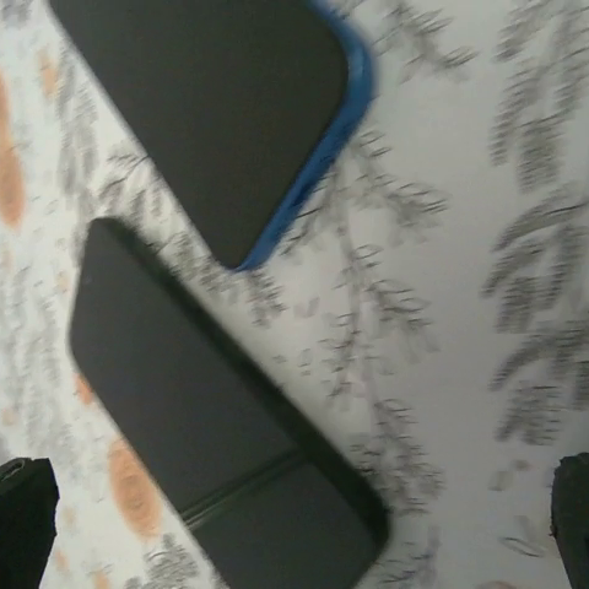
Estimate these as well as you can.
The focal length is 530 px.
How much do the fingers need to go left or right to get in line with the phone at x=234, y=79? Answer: It's 1.8 cm left.
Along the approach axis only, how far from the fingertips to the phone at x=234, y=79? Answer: Looks like 7.3 cm.
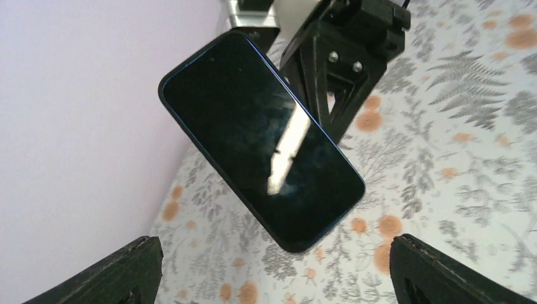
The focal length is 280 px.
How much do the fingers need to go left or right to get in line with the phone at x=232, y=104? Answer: It's 2.8 cm left.
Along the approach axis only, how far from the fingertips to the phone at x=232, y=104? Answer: Looks like 10.8 cm.
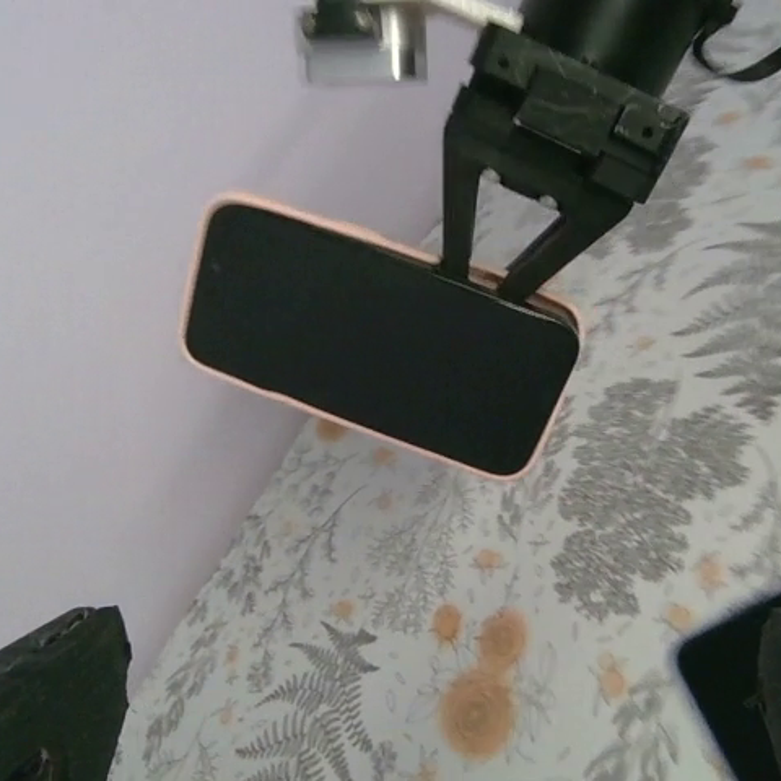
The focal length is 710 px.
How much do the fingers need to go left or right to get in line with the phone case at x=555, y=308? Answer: It's 4.4 cm right.
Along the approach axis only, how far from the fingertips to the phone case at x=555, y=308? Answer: Looks like 18.2 cm.
